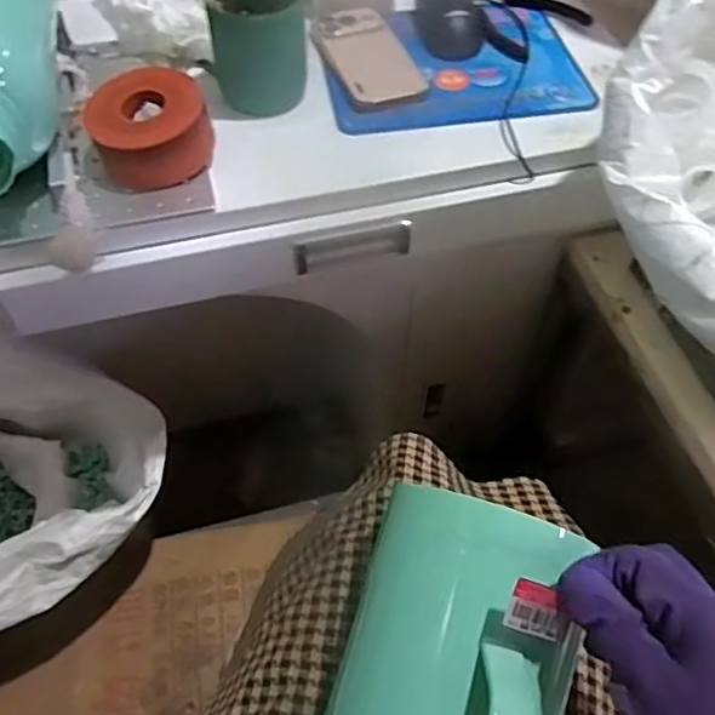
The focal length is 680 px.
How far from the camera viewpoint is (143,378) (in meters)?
0.906

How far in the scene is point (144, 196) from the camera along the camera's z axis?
1.881ft

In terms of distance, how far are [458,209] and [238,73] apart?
0.770ft

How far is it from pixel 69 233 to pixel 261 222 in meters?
0.155

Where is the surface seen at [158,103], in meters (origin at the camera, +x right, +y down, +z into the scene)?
(-0.169, -0.215, 0.577)

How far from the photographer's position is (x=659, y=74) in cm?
49.3

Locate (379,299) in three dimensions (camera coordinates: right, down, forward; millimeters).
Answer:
(23, -60, 710)

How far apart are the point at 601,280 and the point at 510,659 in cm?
43.6

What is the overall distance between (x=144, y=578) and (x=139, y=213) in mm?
578

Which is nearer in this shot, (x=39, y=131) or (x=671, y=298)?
(x=671, y=298)

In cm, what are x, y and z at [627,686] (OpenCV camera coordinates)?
(11.8, 14.4, 29.9)

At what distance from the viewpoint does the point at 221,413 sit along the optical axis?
1.058 meters

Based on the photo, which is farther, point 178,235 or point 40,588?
point 40,588

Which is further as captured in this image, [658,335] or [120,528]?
[120,528]

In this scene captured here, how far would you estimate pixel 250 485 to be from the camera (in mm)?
1194

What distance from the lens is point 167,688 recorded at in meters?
0.879

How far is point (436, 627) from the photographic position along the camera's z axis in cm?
39.5

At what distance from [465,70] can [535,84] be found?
0.069 meters

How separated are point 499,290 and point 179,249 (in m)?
0.351

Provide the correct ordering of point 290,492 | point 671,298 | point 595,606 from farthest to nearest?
point 290,492 > point 671,298 > point 595,606

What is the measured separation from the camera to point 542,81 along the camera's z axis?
675 mm

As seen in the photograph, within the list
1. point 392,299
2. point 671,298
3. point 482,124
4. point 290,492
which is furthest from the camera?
point 290,492

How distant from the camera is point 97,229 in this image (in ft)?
1.804
